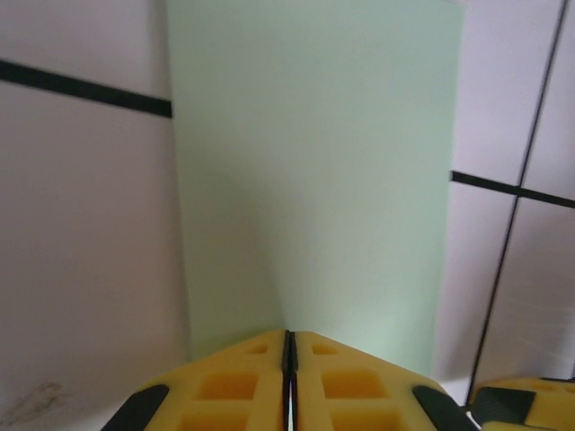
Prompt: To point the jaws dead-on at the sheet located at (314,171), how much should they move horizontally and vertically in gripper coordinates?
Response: right 0.006 m, then up 0.039 m

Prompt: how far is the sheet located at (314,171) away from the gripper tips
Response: roughly 0.048 m

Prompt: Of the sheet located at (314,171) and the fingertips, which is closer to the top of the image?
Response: the sheet located at (314,171)

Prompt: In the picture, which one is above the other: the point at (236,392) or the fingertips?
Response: the fingertips

